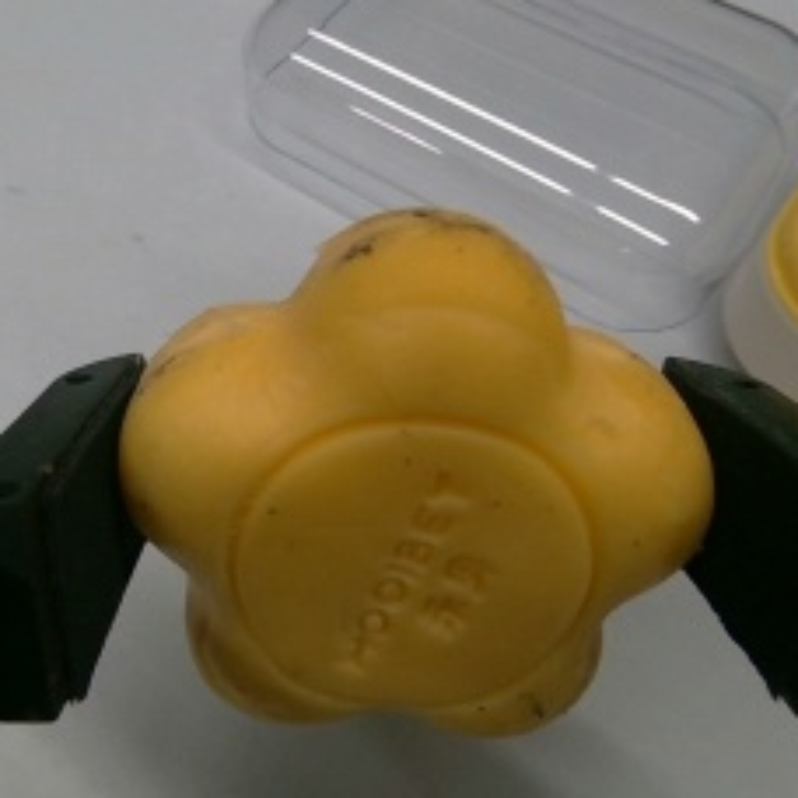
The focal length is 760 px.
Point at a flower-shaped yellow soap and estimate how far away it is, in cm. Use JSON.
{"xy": [414, 474], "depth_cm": 6.8}
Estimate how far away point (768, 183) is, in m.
0.193
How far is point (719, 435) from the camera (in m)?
0.082
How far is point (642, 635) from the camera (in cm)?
14.0
